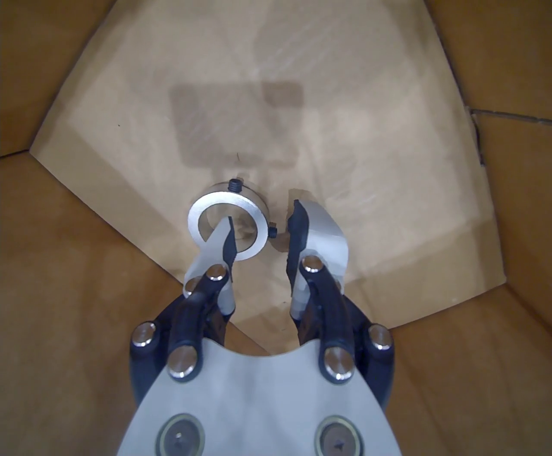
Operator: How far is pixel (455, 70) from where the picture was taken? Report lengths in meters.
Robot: That's 0.085 meters.
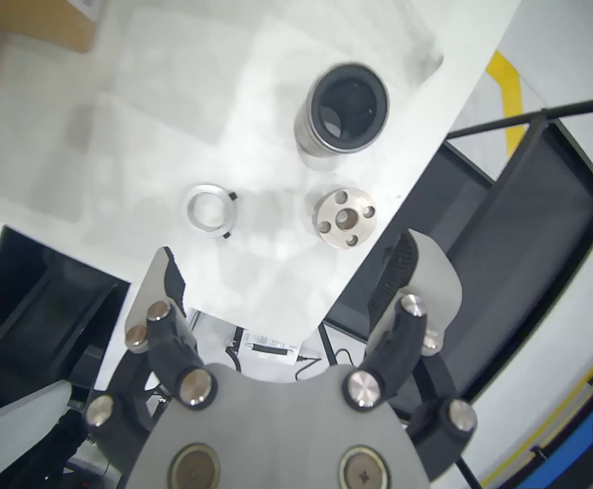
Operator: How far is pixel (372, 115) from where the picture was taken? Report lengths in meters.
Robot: That's 0.136 meters.
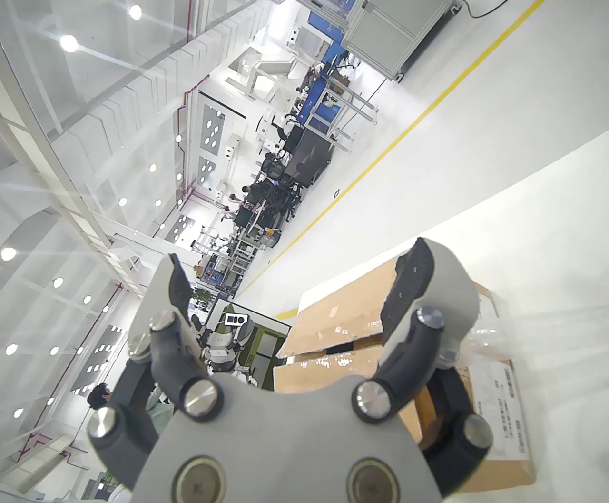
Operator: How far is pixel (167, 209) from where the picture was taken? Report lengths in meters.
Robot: That's 5.620 meters.
